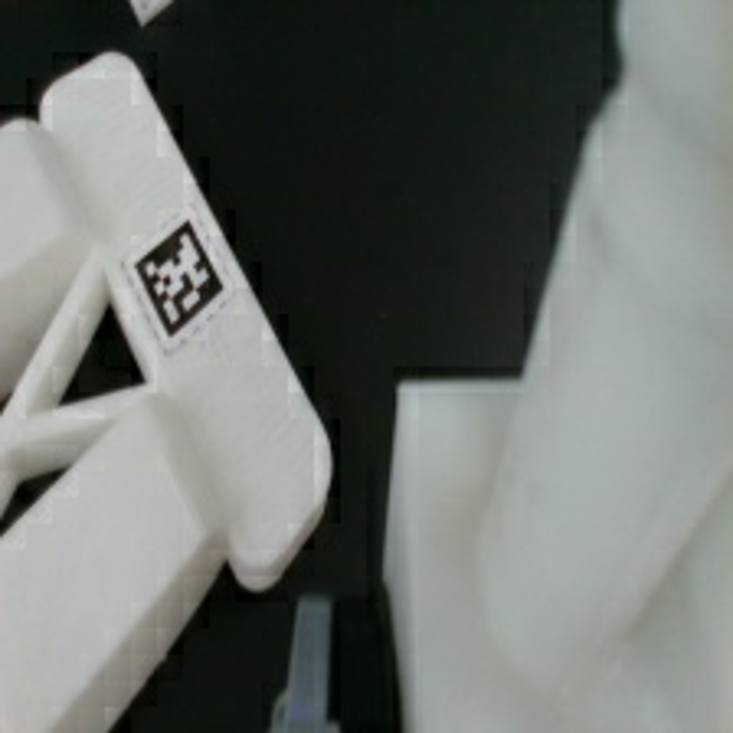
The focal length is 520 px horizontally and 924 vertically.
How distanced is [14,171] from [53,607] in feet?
0.267

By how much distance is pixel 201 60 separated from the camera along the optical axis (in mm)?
209

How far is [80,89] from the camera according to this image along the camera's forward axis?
0.180 meters

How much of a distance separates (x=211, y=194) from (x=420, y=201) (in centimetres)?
8.0

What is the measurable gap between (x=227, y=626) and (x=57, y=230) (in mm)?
85

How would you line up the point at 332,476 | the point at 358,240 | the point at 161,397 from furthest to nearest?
the point at 358,240
the point at 332,476
the point at 161,397

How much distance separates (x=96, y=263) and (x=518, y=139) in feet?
0.525

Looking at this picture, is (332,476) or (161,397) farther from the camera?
(332,476)

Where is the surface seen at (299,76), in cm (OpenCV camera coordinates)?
(-3.0, -6.5, 21.2)

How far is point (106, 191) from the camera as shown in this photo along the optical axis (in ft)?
0.561

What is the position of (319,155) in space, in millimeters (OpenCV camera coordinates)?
(-21, -46, 204)

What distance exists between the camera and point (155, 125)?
184 mm

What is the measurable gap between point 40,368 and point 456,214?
0.144m

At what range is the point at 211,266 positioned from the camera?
17.2 cm

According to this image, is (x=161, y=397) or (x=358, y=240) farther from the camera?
(x=358, y=240)

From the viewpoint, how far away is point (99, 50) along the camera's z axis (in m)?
0.205

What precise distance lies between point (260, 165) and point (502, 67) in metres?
0.106

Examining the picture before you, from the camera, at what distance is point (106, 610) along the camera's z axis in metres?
0.126

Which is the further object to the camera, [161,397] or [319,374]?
[319,374]

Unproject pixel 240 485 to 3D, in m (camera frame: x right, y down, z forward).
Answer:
(-0.039, 0.021, 0.152)

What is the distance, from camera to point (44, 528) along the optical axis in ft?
0.418

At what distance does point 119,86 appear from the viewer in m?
0.185

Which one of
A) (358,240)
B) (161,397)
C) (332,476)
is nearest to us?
(161,397)
